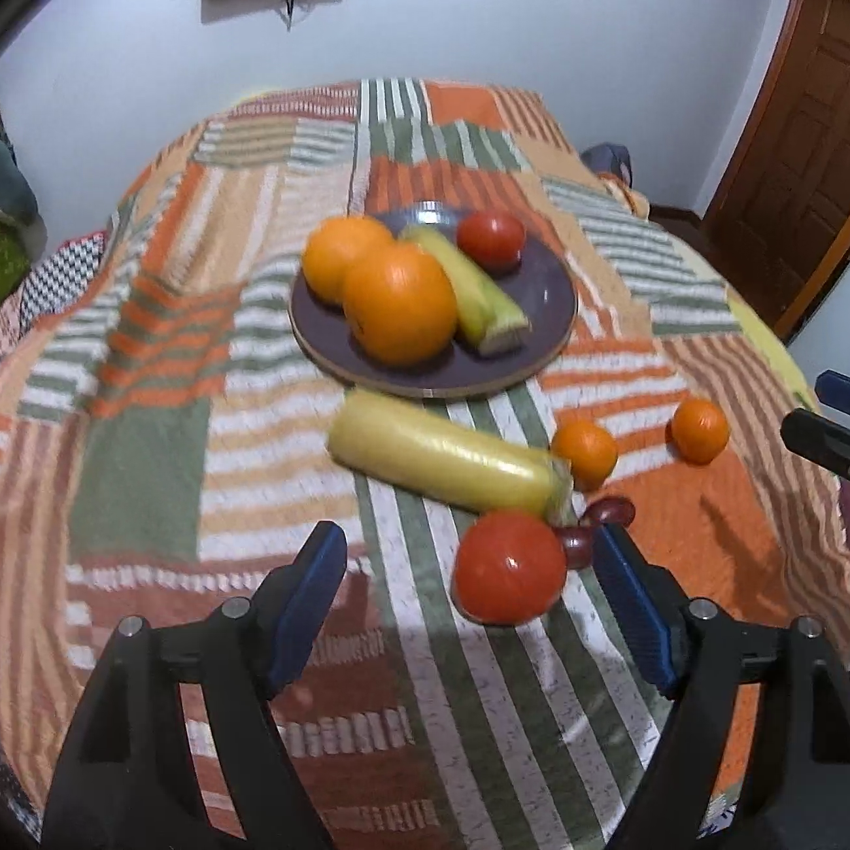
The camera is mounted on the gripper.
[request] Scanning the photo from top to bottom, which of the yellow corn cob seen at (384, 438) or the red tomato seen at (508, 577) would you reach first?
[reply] the yellow corn cob
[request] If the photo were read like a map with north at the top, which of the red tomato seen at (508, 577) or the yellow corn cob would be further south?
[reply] the red tomato
